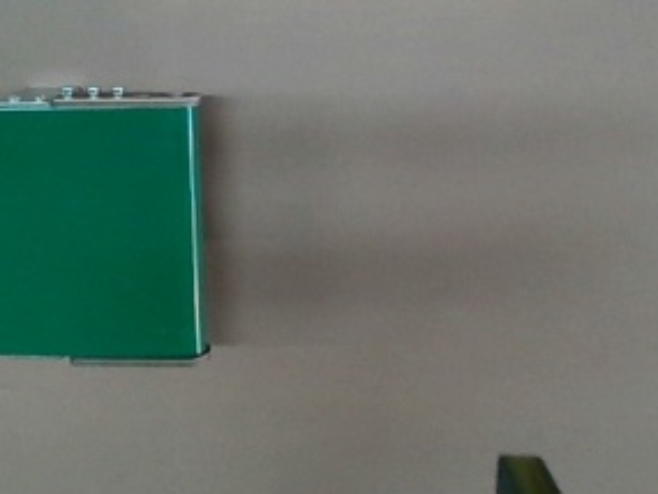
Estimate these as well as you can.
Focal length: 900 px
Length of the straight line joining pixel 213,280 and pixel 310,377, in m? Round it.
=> 0.09 m
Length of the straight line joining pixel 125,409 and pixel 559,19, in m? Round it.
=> 0.39 m
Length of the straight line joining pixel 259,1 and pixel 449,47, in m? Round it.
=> 0.12 m
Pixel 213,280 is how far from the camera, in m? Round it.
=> 0.60 m
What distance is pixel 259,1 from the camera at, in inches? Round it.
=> 21 in
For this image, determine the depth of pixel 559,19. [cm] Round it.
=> 54 cm
